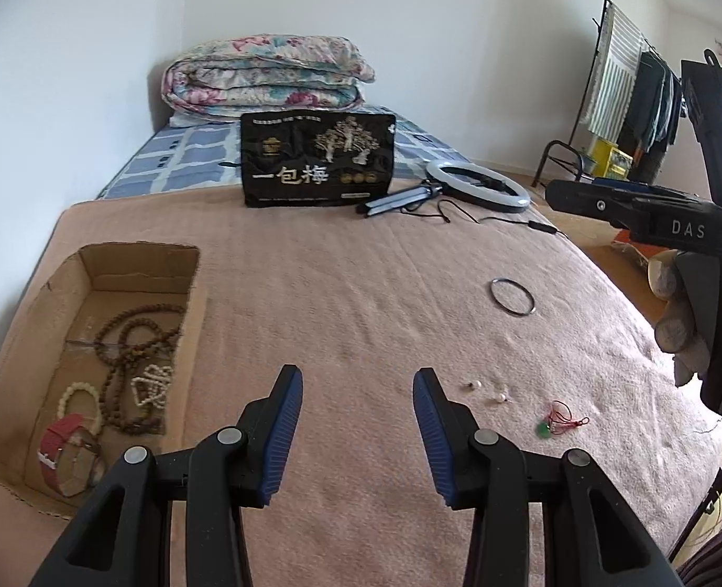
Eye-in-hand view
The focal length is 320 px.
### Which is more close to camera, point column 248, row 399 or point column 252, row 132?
point column 248, row 399

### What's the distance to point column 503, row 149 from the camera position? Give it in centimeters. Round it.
185

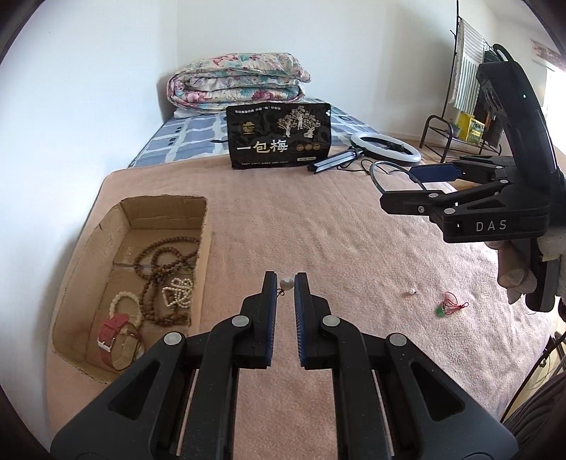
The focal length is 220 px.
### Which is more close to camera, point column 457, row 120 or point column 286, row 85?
point column 286, row 85

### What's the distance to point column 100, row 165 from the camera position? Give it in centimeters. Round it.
39

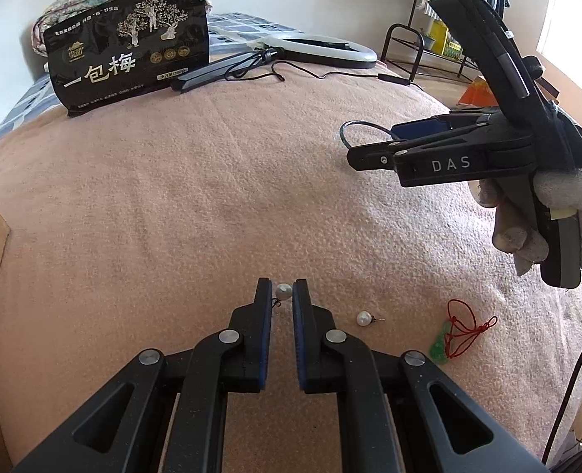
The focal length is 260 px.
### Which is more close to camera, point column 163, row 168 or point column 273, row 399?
point column 273, row 399

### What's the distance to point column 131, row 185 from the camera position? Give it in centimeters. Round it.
18

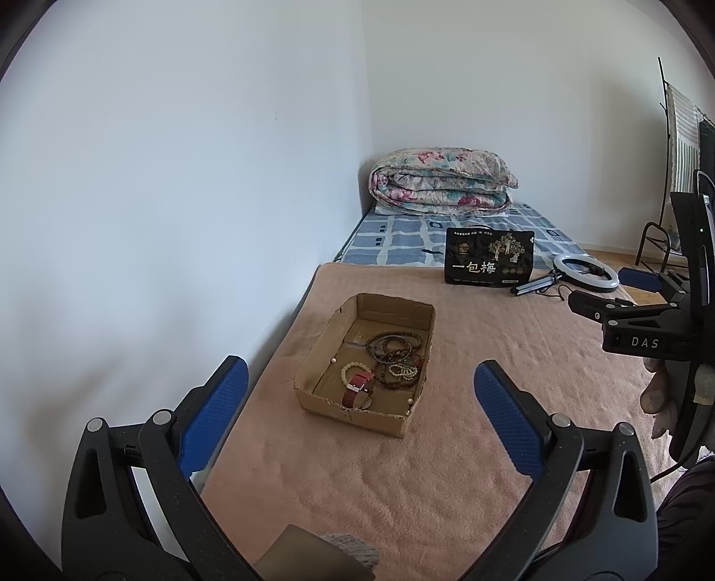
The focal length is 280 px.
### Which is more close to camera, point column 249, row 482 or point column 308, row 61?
point column 249, row 482

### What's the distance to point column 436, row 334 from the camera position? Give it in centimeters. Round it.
52

